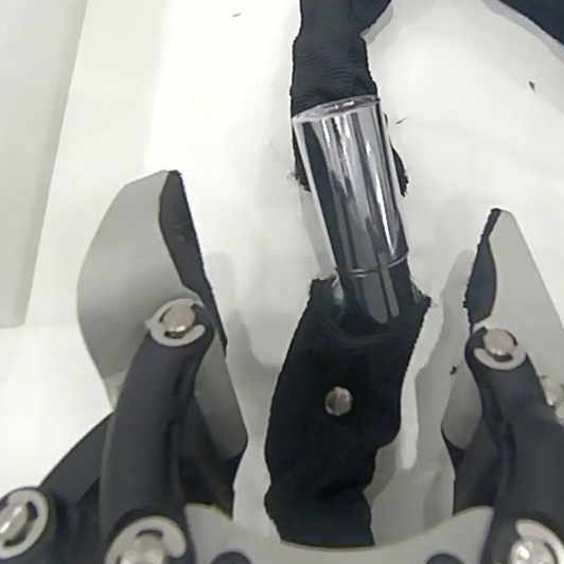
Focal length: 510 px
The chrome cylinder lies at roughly 4 inches from the camera.
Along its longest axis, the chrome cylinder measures 2 inches.
